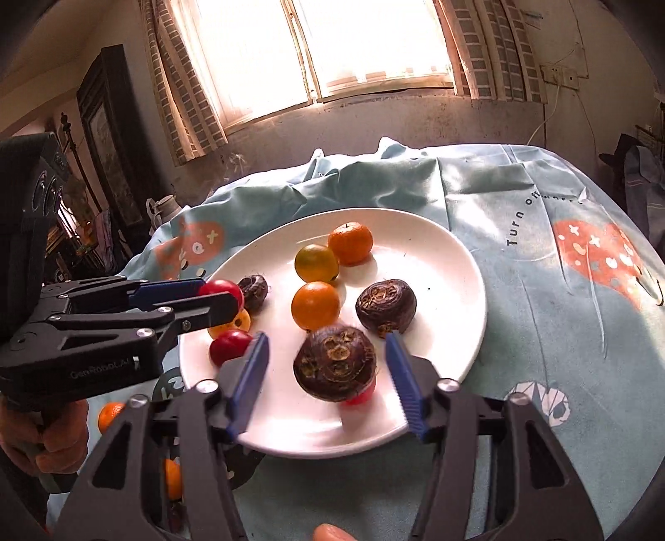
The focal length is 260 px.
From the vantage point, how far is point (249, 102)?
0.927m

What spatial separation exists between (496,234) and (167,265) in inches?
17.67

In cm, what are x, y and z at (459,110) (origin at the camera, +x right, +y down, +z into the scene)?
(48.4, -60.0, 72.4)

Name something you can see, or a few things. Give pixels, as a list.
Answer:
- rough brown water chestnut (336,363)

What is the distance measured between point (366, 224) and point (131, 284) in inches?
9.24

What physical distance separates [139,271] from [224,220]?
0.549 feet

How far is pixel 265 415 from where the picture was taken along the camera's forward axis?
151 millimetres

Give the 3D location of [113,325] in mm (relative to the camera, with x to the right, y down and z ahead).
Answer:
(-91, 23, 77)

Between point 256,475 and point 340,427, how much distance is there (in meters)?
0.066

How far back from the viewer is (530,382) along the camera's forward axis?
0.372 feet

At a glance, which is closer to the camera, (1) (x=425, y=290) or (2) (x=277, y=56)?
(1) (x=425, y=290)

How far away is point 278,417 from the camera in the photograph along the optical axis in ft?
0.488

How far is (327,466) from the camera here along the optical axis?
120mm

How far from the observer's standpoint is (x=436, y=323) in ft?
0.576

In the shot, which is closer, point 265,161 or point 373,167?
point 373,167

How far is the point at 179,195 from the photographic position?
137.4 cm

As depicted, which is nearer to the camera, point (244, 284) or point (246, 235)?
point (244, 284)

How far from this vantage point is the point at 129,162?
105.6 centimetres
